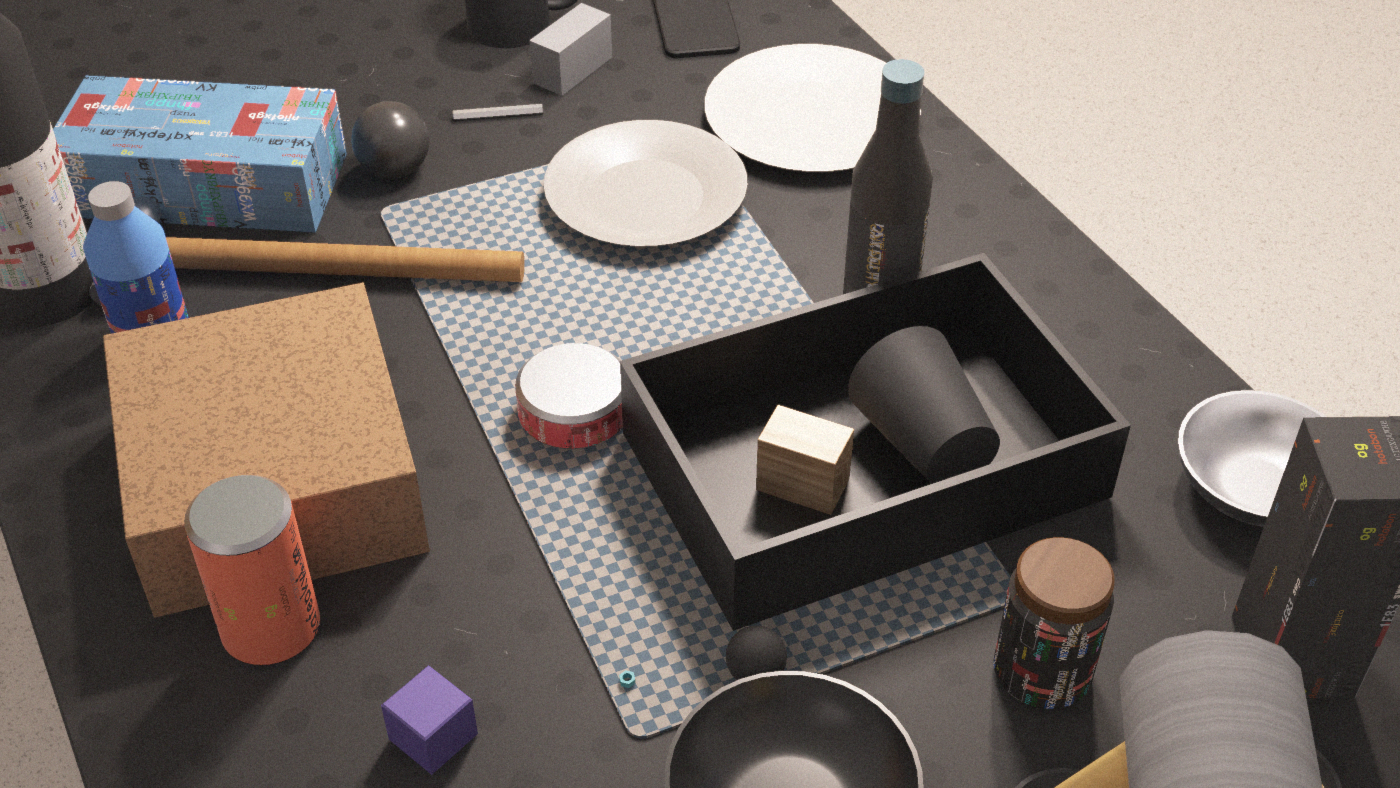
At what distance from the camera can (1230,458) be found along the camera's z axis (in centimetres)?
125.5

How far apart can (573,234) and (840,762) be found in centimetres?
55.4

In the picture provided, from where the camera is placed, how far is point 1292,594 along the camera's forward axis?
1.04 metres

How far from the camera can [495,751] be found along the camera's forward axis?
1.08 metres

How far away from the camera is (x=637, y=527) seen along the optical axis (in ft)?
3.97

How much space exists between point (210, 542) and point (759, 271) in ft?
1.76

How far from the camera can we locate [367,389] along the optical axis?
3.912ft

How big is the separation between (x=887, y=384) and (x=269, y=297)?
518mm

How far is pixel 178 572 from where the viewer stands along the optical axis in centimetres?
113.2

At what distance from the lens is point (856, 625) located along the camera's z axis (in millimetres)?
1148

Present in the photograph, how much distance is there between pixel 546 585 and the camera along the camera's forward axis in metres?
1.18

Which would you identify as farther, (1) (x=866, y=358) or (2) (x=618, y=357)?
(2) (x=618, y=357)

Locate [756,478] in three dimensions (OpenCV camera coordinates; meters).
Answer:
(0.040, 0.060, 1.221)

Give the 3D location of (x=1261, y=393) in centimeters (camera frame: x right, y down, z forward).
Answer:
(41.4, 0.0, 125.6)

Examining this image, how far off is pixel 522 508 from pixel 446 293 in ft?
0.80

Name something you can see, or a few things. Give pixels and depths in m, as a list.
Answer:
- hammer (336, 258): 1.382 m

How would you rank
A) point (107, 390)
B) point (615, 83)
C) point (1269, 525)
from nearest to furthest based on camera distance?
point (1269, 525) → point (107, 390) → point (615, 83)

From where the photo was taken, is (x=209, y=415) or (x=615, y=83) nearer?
(x=209, y=415)
